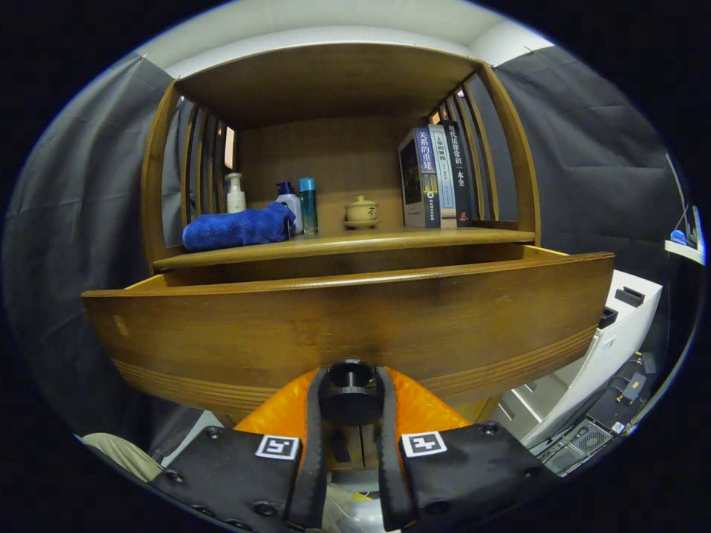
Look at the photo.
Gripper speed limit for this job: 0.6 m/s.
1. the depth at the folded blue towel located at (237,226)? In m, please. Leave out the unit.
0.323
2. distance camera the small lidded ceramic cup located at (361,211)
In m, please. Leave out the unit.
0.525
3. Of the two, the point located at (345,244) and the wooden drawer located at (345,326), which one is farther back?
point located at (345,244)
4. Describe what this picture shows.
A gripper with black and orange fingers is at the front of a wooden cabinet with a pulled-out drawer, and a blue towel, bottles, a small lidded pot and books sit on the shelf above.
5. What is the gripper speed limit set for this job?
0.6 m/s
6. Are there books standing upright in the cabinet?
Yes, there are.
7. Pixel (239,364) vs pixel (190,260), which is nearer the lens?
pixel (239,364)
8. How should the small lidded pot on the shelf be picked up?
Grip it gently around the body and keep it upright so the lid doesn't fall off.
